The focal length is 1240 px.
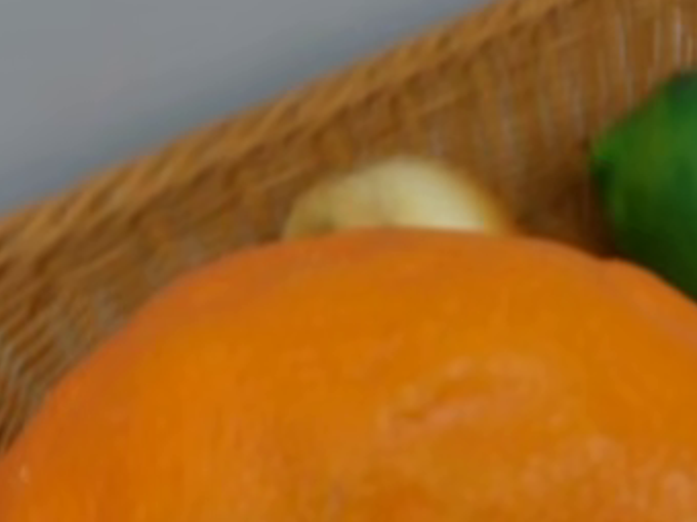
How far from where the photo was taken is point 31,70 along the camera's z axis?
0.343 meters

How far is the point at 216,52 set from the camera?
1.241ft

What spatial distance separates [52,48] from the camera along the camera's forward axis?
1.117 feet

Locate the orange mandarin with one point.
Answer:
(415, 502)

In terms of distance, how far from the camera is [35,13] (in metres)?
0.328

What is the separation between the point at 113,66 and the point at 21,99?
0.091 ft

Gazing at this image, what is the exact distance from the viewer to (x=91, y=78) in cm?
35.7

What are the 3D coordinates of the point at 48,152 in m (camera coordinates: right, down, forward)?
(-0.089, -0.032, 0.371)

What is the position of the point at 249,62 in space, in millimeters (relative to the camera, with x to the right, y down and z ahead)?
(-31, -62, 390)

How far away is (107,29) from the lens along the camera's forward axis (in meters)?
0.346

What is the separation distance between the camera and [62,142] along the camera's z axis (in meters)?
0.371

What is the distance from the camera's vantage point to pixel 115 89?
1.200ft
